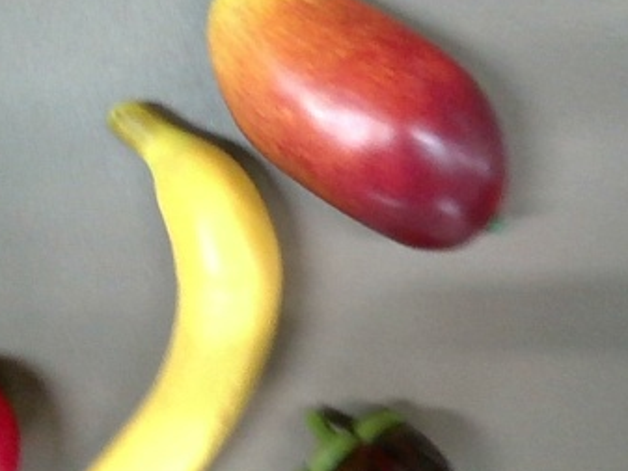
1. Seen by the camera, which item is not farther right, the yellow curved banana or the red-and-yellow mango-like fruit at 356,99?
A: the red-and-yellow mango-like fruit
B: the yellow curved banana
B
2. A robot computes the horizontal offset from the green cap at 332,457 to the yellow curved banana in image pixels, with x increasing rightward. Is that offset negative or positive?
A: positive
B: negative
B
3. Suppose the image is a map with north at the bottom. Is the green cap at 332,457 north of the yellow curved banana?
A: no
B: yes
B
4. If y grows downward from the top of the photo, does the yellow curved banana have a bigger y than the red-and-yellow mango-like fruit at 356,99?
A: yes
B: no
A
5. If the picture were flipped upside down, would the red-and-yellow mango-like fruit at 356,99 be above the green cap at 332,457?
A: yes
B: no
B
